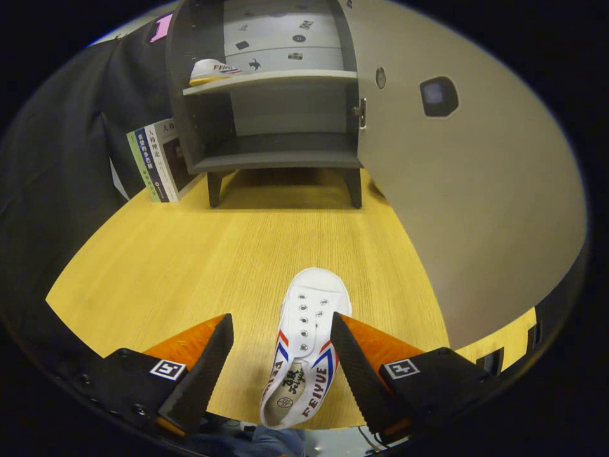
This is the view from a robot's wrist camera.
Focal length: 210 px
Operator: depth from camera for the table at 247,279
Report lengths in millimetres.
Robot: The table at 247,279 sits about 284mm away.
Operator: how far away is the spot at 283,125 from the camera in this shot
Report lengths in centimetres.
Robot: Approximately 53.2cm.
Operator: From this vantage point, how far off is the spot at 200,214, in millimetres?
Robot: Estimated at 411mm.
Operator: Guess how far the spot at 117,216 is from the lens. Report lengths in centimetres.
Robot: I'd estimate 43.9cm.
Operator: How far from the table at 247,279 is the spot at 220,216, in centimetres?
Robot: About 18.8cm.
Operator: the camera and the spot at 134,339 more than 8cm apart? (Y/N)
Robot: Y
